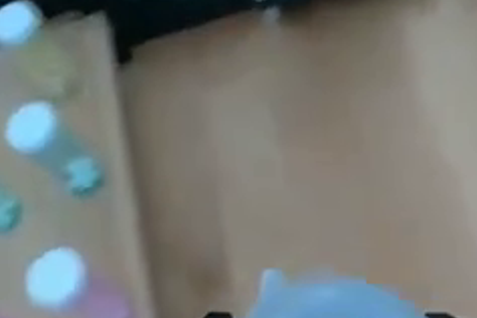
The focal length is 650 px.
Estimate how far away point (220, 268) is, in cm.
39.4
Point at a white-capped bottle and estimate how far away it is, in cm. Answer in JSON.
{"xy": [31, 45], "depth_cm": 39.9}
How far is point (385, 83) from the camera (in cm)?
42.0
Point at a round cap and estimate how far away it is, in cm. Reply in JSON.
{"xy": [57, 270], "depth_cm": 29.3}
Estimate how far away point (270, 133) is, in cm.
42.4
